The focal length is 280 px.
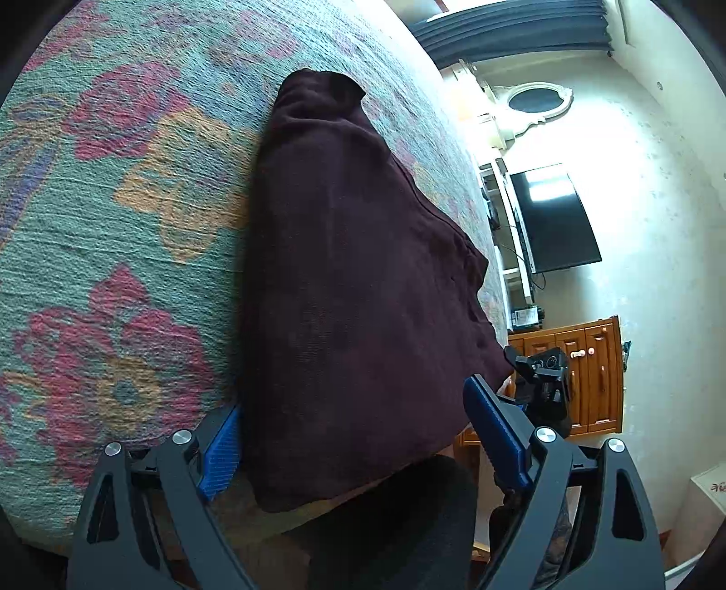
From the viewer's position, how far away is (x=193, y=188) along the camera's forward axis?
0.09 meters

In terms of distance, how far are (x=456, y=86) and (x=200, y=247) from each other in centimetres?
316.9

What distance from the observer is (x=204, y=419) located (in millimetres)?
78

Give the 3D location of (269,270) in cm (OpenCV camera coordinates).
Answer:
(-3.5, -1.3, 9.8)

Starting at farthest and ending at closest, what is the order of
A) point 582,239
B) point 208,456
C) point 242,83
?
point 582,239, point 242,83, point 208,456

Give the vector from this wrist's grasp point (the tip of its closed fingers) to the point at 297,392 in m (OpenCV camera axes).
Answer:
(-0.025, -0.002, -0.034)

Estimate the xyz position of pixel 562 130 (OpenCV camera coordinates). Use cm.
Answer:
(194.4, -170.7, 179.7)

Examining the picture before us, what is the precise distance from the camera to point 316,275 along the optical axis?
0.11m

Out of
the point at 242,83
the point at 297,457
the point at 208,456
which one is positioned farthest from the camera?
the point at 242,83

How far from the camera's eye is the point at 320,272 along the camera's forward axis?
11.2 cm

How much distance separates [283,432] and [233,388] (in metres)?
0.03

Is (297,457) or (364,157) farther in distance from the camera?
(364,157)

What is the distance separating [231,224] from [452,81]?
10.717 ft

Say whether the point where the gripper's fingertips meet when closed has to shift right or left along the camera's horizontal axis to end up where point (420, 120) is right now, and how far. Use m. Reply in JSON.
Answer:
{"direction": "right", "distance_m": 0.104}

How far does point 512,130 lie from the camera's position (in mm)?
2085

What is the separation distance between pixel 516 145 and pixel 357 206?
9.479ft

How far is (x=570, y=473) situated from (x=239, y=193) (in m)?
0.17

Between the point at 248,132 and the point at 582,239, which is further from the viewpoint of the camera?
the point at 582,239

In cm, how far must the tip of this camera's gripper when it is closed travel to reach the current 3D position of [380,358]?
1.2

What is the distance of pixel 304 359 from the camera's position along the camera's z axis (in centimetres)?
10.1

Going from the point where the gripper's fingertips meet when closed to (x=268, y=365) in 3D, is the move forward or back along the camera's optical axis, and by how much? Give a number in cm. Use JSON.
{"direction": "back", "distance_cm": 3.9}

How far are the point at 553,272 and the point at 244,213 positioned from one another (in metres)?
2.25

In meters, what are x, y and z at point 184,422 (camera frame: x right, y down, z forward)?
(-0.066, 0.044, 0.079)

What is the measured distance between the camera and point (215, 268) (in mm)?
101

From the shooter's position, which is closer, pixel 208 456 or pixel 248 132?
pixel 208 456

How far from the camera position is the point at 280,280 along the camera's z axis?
0.10 m

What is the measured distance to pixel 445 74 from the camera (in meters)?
2.22
